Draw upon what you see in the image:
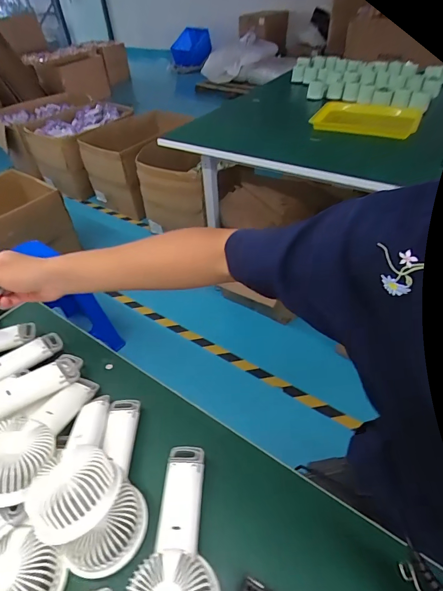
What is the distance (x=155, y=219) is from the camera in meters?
1.863

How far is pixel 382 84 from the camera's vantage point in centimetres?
128.5

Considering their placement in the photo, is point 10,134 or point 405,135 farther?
point 10,134

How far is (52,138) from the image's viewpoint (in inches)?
79.08

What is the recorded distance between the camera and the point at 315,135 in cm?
109.0

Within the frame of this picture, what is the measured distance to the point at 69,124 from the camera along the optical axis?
217.4 cm

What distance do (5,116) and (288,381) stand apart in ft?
8.174

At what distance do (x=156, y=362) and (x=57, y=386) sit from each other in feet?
2.905

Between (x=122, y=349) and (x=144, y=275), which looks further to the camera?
(x=122, y=349)

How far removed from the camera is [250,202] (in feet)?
3.987

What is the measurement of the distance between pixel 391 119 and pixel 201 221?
93.9 centimetres

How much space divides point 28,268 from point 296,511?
0.451 metres

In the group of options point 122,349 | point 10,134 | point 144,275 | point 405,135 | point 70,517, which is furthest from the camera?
point 10,134

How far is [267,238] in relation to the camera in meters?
0.450

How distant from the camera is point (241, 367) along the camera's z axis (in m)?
1.350

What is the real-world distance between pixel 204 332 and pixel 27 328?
918 millimetres

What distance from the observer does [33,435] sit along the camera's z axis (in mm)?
384

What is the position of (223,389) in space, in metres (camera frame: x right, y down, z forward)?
(0.006, 0.341, 1.258)

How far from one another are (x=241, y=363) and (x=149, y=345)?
1.235 ft

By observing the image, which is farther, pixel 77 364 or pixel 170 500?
pixel 77 364

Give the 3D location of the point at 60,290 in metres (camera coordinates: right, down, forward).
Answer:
(-0.223, -0.007, 0.479)

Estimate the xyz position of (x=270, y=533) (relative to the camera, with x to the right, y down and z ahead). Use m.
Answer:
(0.055, 0.263, 0.381)

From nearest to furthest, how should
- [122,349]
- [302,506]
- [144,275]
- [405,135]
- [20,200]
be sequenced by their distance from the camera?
[302,506] → [144,275] → [405,135] → [122,349] → [20,200]
